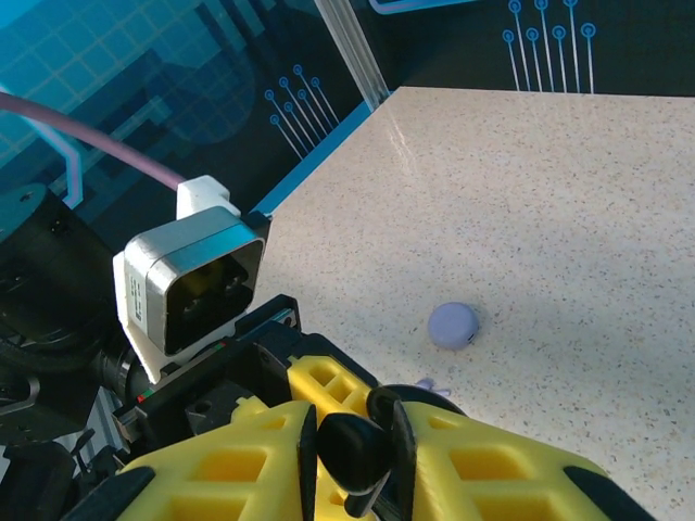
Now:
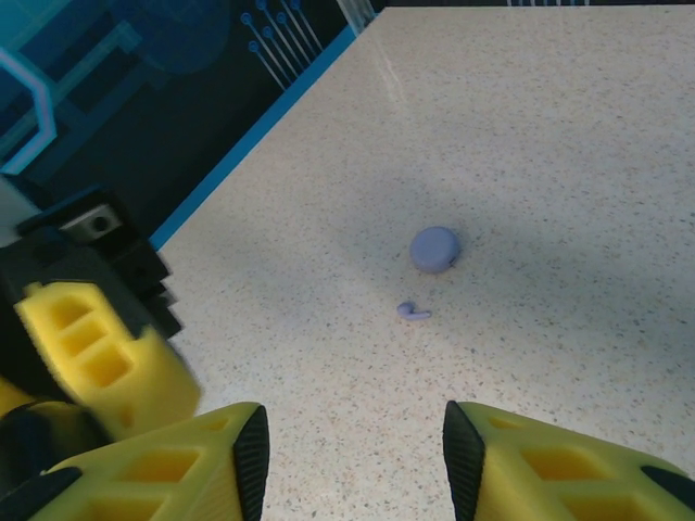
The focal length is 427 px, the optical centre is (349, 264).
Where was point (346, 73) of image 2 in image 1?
[362, 146]
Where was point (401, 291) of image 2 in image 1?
[419, 367]
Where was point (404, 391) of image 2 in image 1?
hidden
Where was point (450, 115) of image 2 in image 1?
[464, 191]
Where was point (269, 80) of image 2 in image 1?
[288, 150]
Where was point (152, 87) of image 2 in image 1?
[177, 155]
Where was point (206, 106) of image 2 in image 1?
[227, 173]
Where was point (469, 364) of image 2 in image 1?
hidden
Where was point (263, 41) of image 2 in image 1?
[283, 115]
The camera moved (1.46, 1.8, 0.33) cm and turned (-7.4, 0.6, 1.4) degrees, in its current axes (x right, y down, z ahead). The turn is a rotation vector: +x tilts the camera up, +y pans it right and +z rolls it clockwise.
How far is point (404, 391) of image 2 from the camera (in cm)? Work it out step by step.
Same point in image 1: hidden, so can't triangulate
Estimated depth ~ 37.4 cm
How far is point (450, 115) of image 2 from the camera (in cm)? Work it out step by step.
Same point in image 1: (464, 191)
Lens distortion: small
With the camera's turn undone = (464, 191) rotated by (7.4, -0.6, -1.4) degrees = (460, 130)
Parallax in y = 130 - 115 = 15 px
Pixels from centre = 130 - 264 = -134 px
Depth = (focal length * move down - pixels from centre * move ahead) / parallax = (427 * 1.8 - (-134) * 0.33) / 15 = (768.6 - (-44.22)) / 15 = 812.82 / 15 = 54.2 cm
